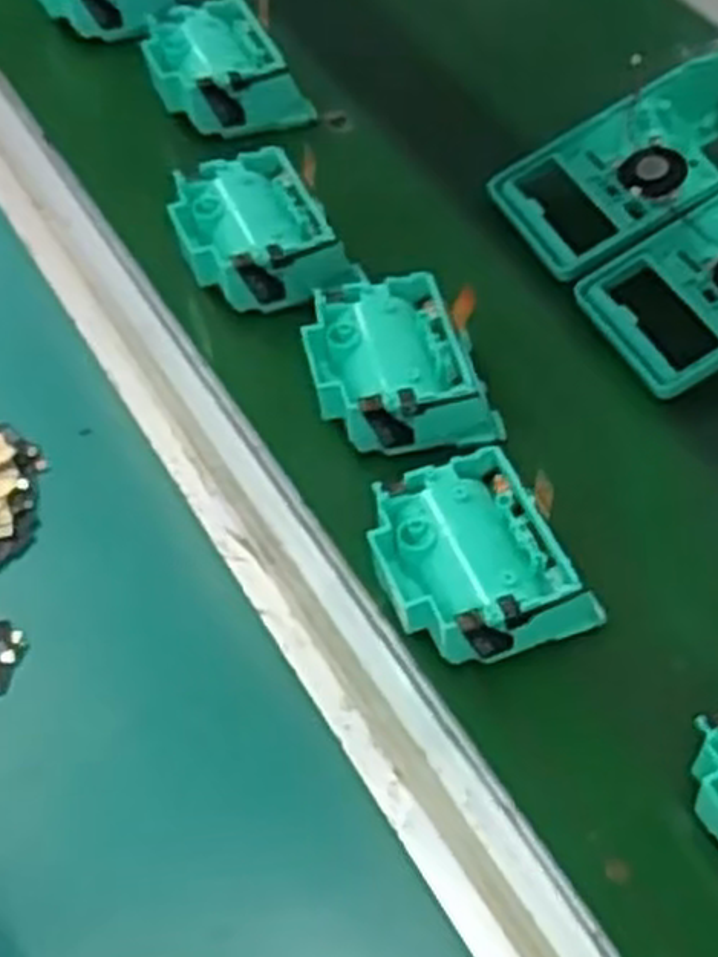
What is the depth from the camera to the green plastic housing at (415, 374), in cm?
50.2
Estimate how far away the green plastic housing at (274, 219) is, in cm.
54.6
